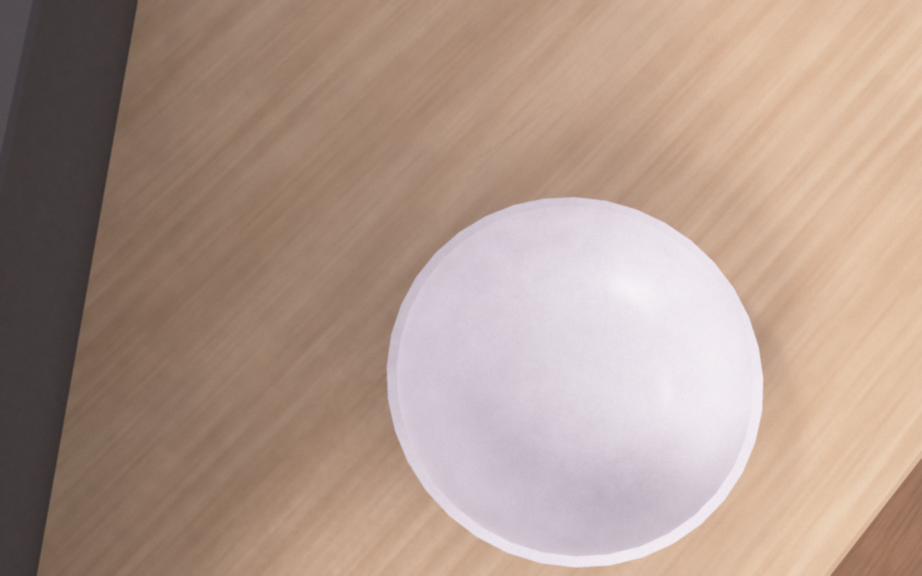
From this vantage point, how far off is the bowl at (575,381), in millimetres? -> It's about 351 millimetres away.
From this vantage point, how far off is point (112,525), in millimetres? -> It's about 339 millimetres away.
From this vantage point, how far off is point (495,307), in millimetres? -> It's about 355 millimetres away.
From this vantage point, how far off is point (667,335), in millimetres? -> It's about 352 millimetres away.
